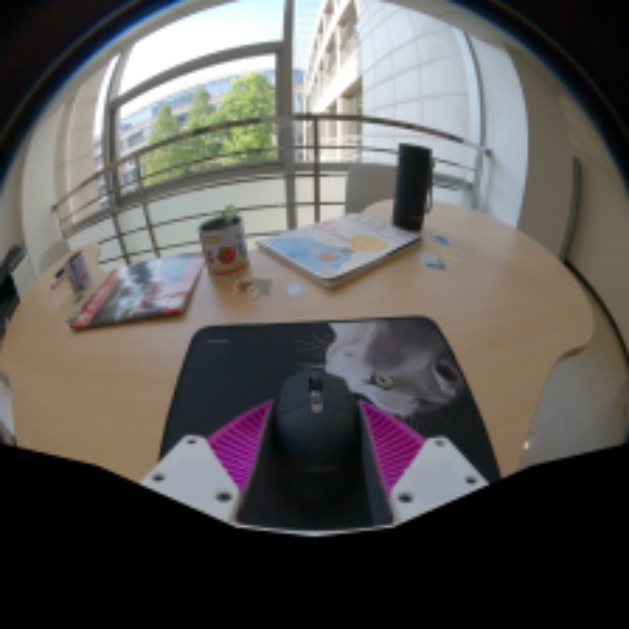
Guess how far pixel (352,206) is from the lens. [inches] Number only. 45.9
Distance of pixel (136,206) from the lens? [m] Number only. 1.427
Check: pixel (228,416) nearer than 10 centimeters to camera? no
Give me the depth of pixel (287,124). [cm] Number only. 122.3
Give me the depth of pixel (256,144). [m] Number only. 1.333
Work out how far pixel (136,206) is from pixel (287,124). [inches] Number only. 52.3
